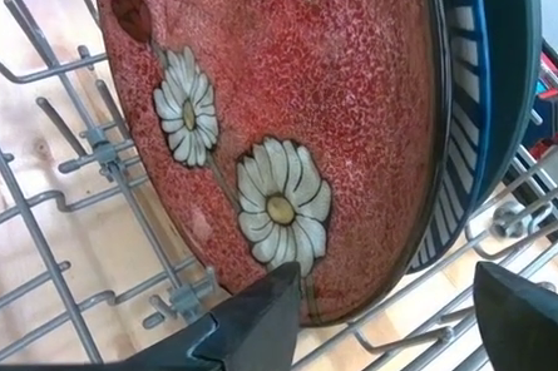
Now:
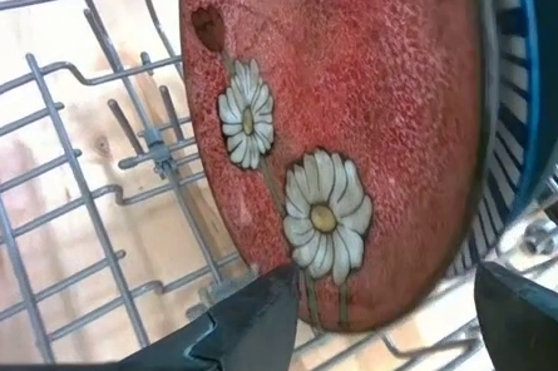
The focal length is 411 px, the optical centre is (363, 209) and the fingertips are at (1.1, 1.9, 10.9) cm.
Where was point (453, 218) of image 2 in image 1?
[417, 193]
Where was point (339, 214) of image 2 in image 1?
[296, 204]
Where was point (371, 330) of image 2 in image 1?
[342, 321]
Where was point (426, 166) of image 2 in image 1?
[383, 143]
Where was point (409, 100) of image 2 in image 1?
[358, 76]
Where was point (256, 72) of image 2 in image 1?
[191, 60]
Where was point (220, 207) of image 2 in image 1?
[168, 210]
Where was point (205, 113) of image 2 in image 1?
[140, 110]
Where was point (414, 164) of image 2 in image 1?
[370, 143]
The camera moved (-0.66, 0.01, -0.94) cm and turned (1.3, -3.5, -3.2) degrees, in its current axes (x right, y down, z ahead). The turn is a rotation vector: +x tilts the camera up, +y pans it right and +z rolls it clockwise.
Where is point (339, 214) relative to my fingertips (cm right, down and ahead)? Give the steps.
Same point in image 1: (296, 204)
Lens distortion: small
Without the rotation = (296, 204) rotated by (-1.3, 3.5, 3.2) degrees = (322, 210)
Parallax in x = 322 - 339 = -17 px
Pixels from centre = 322 - 363 = -41 px
Depth = (focal length * move right - pixels from centre * move ahead) / parallax = (411 * (-0.66) - (-41) * (-0.94)) / (-17) = (-271.26 - 38.54) / (-17) = -309.8 / (-17) = 18.2 cm
Right of the camera = (x - centre x) * depth / focal length = (339 - 363) * 18.2 / 411 = -1.1 cm
Down from the camera = (y - centre y) * depth / focal length = (214 - 209) * 18.2 / 411 = 0.2 cm
Offset = (right, down, depth) - fingertips = (-1.1, 0.2, 18.2) - (1.1, 1.9, 10.9) = (-2.2, -1.7, 7.3) cm
Would closing now pinch that exact spot? no
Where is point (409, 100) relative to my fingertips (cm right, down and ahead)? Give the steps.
Same point in image 1: (358, 76)
Lens distortion: small
Without the rotation = (358, 76) rotated by (-1.3, 3.5, 3.2) degrees = (390, 87)
Parallax in x = 390 - 409 = -19 px
Pixels from centre = 390 - 363 = 27 px
Depth = (focal length * move right - pixels from centre * move ahead) / parallax = (411 * (-0.66) - 27 * (-0.94)) / (-19) = (-271.26 - (-25.38)) / (-19) = -245.88 / (-19) = 12.9 cm
Right of the camera = (x - centre x) * depth / focal length = (409 - 363) * 12.9 / 411 = 1.4 cm
Down from the camera = (y - centre y) * depth / focal length = (100 - 209) * 12.9 / 411 = -3.4 cm
Offset = (right, down, depth) - fingertips = (1.4, -3.4, 12.9) - (1.1, 1.9, 10.9) = (0.3, -5.3, 2.0) cm
Would closing now pinch that exact spot? no
